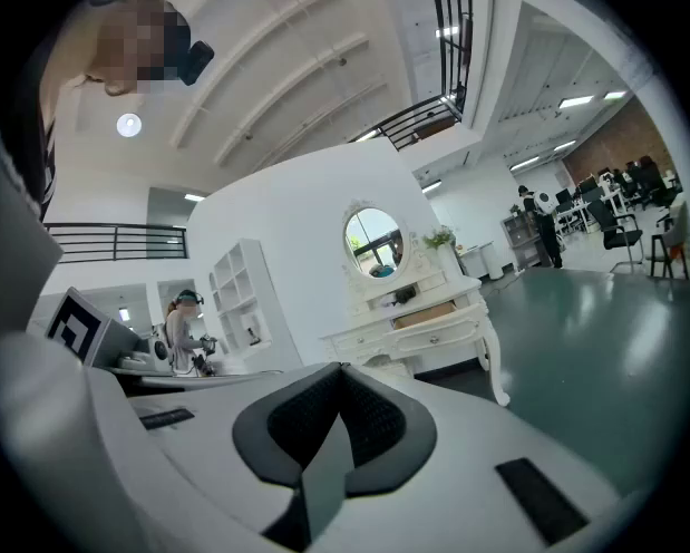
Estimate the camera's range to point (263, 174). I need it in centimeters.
171.9 centimeters
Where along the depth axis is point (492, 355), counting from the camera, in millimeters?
632 millimeters
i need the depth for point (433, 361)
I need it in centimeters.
115.4 centimeters
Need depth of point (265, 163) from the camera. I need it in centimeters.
454.2 centimeters
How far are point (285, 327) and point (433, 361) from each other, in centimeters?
142.4 centimeters
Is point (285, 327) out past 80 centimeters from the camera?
Yes
